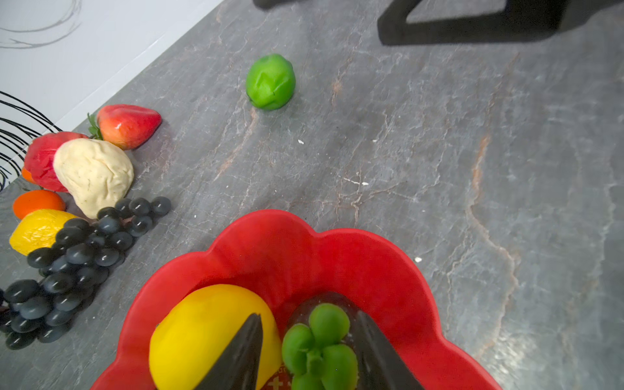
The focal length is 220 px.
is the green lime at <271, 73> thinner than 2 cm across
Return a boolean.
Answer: False
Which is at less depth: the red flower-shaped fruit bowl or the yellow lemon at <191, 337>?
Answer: The yellow lemon.
